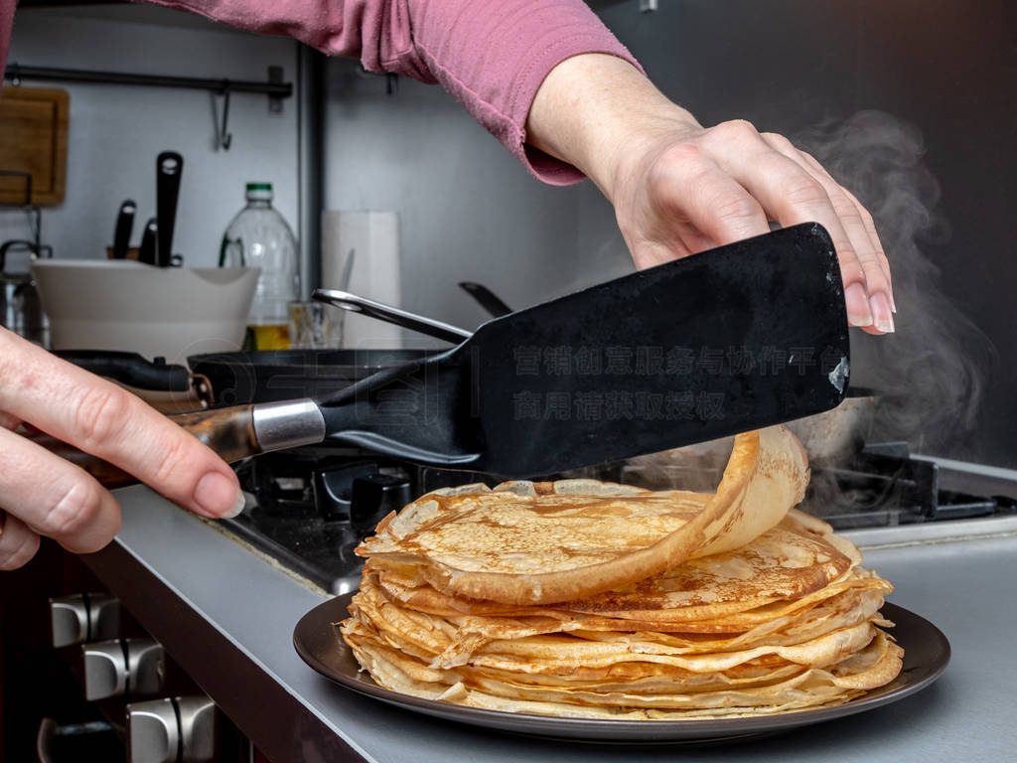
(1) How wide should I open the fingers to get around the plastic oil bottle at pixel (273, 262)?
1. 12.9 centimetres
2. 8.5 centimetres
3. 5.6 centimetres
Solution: 2
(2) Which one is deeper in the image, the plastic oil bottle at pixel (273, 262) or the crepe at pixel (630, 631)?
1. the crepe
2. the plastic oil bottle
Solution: 2
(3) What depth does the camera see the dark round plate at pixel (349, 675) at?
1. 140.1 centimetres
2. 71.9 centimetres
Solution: 2
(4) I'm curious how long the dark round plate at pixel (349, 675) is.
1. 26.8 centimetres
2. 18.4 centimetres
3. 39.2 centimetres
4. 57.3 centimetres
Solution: 1
